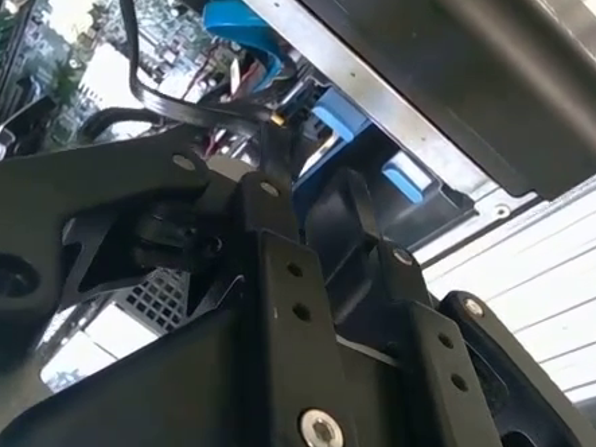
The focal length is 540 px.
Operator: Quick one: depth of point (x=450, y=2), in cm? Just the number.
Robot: 13.1
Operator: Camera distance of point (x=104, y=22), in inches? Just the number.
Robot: 13.2
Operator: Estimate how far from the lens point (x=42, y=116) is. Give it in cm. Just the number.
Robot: 36.1
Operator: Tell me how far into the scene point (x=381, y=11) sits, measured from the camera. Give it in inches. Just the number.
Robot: 5.3
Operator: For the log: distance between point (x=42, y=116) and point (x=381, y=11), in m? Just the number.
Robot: 0.302
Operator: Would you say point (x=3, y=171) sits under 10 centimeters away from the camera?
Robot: Yes
